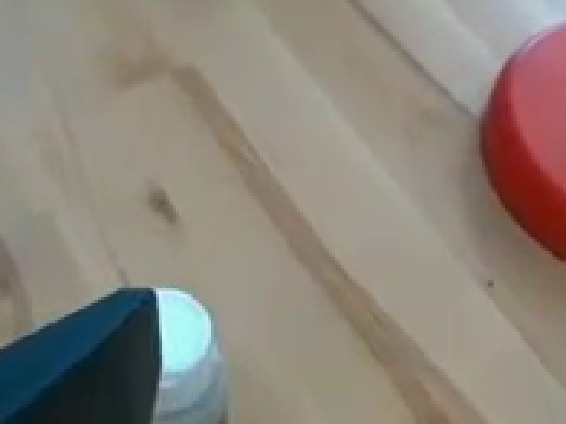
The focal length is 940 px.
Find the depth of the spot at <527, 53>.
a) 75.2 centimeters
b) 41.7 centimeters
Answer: b) 41.7 centimeters
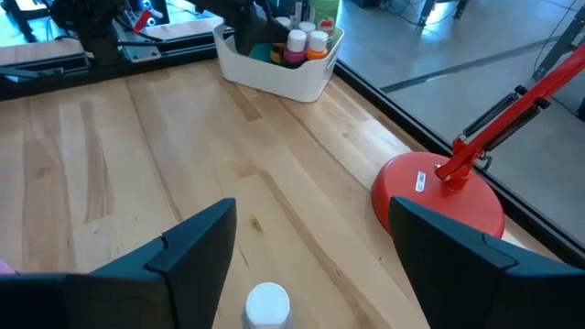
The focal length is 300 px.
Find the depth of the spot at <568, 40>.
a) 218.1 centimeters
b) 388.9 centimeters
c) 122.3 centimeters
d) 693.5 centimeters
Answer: a) 218.1 centimeters
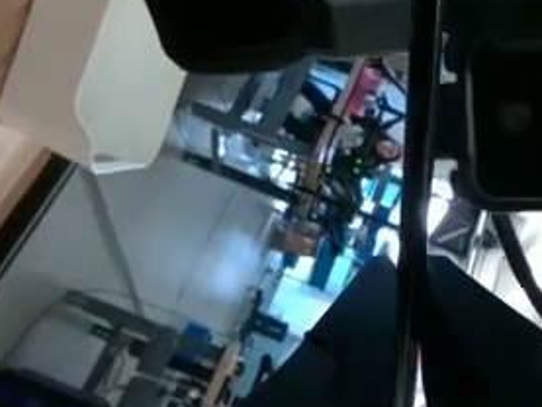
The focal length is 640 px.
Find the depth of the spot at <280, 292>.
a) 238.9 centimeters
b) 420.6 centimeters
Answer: b) 420.6 centimeters
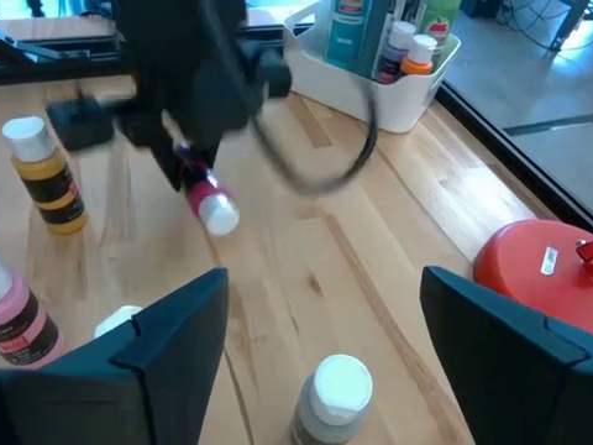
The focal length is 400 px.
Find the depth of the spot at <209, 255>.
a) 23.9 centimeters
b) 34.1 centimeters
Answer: b) 34.1 centimeters
